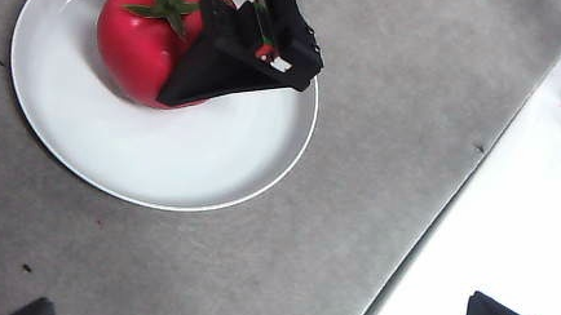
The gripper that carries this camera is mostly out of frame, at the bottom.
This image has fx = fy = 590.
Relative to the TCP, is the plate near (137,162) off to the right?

No

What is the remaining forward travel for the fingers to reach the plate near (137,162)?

Approximately 21.8 centimeters

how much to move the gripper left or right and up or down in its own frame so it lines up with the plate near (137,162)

7.4 centimeters left and 4.5 centimeters down

